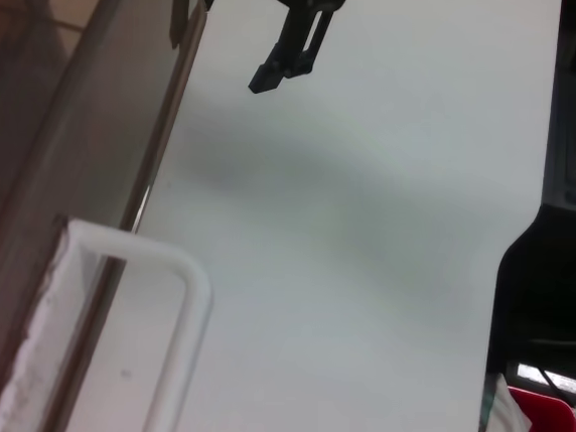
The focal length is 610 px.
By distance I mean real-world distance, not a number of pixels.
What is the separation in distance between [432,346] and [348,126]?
183mm

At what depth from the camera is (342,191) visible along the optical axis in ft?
1.495

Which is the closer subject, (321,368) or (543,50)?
(321,368)

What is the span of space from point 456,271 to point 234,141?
0.619 feet

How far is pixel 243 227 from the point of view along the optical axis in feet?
1.413

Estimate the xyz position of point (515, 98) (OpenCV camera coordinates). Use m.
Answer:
(0.187, -0.097, 0.515)

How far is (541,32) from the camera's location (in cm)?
55.2

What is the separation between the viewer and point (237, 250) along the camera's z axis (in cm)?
41.9

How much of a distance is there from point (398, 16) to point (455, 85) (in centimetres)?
8.1

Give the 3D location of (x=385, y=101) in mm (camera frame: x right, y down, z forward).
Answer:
(78, -93, 500)

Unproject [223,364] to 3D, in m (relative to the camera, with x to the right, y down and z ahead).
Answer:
(-0.039, 0.089, 0.370)

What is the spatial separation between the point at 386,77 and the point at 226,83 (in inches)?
5.17

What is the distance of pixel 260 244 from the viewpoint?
16.71 inches

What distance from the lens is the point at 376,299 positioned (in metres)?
0.413

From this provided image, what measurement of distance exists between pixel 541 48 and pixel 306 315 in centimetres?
32.8

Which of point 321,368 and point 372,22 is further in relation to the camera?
point 372,22

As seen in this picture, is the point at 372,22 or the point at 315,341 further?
the point at 372,22

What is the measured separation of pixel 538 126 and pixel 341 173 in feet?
0.559

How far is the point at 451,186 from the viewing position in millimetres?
468

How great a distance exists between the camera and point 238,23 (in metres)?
0.518

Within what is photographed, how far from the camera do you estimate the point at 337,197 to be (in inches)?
17.83
